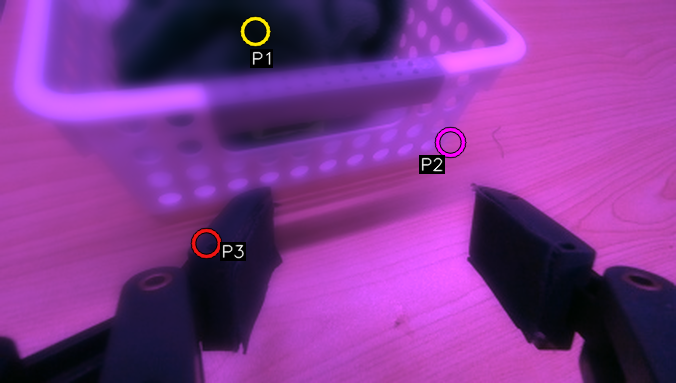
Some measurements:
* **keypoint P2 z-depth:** 0.210 metres.
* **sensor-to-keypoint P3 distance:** 0.071 metres.
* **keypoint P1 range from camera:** 0.133 metres.
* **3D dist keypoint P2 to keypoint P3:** 0.174 metres.
